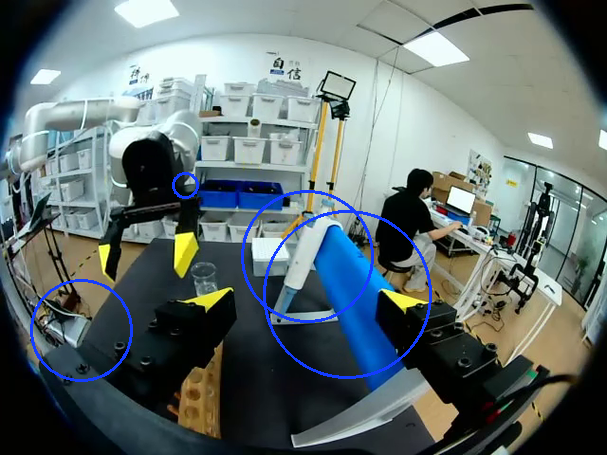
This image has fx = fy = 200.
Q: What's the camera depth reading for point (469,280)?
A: 3.8 ft
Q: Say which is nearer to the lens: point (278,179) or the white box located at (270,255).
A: the white box located at (270,255)
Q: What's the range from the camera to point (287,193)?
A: 7.9 ft
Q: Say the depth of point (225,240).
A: 6.3 ft
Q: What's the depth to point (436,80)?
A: 6.3 ft
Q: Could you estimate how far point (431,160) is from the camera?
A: 8.8 ft
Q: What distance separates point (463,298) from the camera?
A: 3.9 ft
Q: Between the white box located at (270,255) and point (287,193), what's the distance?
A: 6.2 ft
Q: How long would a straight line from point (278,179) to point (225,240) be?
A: 3.1 ft
